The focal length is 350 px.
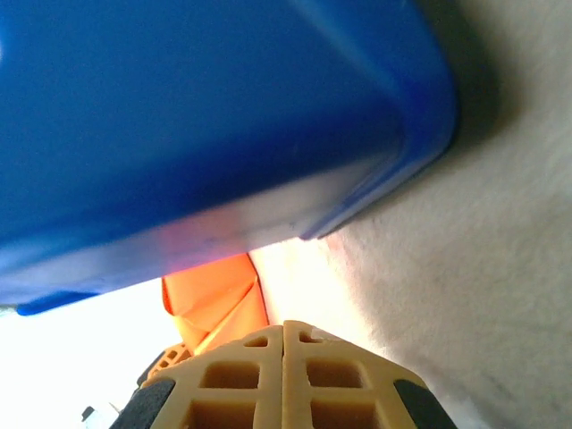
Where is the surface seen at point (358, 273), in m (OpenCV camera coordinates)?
(0.019, 0.016, 0.090)

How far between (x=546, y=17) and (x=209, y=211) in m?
0.037

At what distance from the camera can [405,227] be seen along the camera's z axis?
0.062 metres

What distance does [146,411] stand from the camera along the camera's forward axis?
0.055m

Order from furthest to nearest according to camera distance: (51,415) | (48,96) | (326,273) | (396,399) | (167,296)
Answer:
(51,415), (167,296), (326,273), (396,399), (48,96)

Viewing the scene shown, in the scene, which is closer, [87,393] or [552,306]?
[552,306]

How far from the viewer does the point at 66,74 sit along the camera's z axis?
3.3 cm

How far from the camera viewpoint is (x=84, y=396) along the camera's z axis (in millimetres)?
800

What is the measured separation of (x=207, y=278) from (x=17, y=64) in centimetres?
26.4

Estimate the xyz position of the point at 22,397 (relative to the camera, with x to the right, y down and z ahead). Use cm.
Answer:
(-58.8, 41.6, 78.7)

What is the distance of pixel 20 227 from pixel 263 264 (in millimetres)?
218

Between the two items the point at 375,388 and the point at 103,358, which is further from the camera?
the point at 103,358

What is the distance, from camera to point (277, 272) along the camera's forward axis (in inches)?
8.35

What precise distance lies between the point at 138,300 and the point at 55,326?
19.8 centimetres

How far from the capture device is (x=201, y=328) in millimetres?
291

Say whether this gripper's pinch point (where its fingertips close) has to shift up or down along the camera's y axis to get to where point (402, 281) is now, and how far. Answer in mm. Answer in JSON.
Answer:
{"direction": "up", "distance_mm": 20}

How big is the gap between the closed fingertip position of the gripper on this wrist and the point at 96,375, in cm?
92.0

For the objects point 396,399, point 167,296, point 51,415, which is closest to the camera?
point 396,399

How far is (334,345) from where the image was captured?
0.253 feet

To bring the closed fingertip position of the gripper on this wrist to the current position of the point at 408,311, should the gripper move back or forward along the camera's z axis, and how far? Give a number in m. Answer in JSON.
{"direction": "back", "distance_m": 0.022}

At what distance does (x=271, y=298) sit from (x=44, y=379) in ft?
2.707

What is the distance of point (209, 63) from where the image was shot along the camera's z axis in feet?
0.113

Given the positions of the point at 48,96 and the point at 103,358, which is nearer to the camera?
the point at 48,96

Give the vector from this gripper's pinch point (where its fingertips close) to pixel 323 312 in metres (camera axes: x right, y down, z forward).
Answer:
(0.015, 0.006, 0.047)

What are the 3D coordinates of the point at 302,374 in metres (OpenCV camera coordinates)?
(0.004, 0.030, 0.066)

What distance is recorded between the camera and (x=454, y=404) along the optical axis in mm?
67

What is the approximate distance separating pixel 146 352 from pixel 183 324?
66.5 cm
